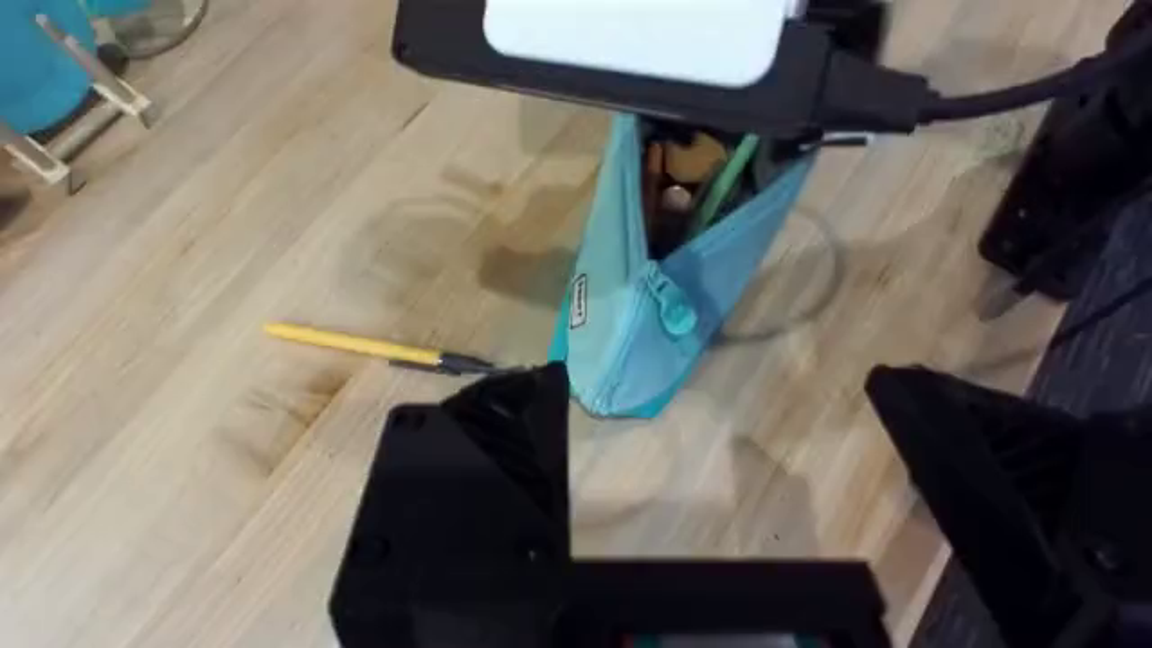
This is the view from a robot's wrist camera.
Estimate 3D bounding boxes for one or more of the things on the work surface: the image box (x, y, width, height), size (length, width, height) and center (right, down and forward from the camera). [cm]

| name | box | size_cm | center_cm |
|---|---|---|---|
| light blue pencil case | [549, 115, 263, 303] | [15.8, 10.9, 10.0] | [5.1, -2.0, 38.2] |

